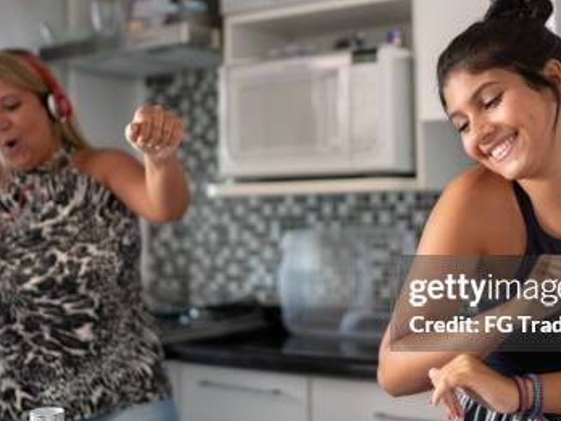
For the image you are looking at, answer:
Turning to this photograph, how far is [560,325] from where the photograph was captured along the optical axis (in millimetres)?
1297

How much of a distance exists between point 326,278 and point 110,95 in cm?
115

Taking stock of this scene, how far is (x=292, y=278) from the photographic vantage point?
294 cm

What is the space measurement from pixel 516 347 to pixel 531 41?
0.45 metres

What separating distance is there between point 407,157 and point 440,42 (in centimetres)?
34

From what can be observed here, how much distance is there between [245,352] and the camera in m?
2.52

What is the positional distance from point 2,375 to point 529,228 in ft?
3.73

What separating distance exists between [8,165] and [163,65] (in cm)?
131

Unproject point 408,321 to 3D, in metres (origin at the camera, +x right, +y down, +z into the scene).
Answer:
(0.20, 0.17, 1.35)

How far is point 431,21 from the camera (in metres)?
2.44

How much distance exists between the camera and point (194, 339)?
8.90 ft

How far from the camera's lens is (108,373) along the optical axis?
1.83 metres

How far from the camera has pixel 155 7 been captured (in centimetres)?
297

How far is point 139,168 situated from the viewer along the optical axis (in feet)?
6.28

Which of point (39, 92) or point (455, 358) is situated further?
point (39, 92)

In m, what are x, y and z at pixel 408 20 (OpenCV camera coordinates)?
(0.41, -0.61, 2.82)

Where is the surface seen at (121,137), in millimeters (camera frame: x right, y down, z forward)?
(-615, -282, 3415)

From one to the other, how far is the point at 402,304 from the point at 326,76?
52.0 inches

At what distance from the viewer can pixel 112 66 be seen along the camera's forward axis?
10.6 ft

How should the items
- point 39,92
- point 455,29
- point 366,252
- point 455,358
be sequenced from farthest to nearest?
1. point 366,252
2. point 455,29
3. point 39,92
4. point 455,358

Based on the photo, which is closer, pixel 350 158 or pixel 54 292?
pixel 54 292

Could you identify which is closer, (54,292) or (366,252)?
(54,292)

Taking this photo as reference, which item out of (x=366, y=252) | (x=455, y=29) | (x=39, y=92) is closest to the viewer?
(x=39, y=92)
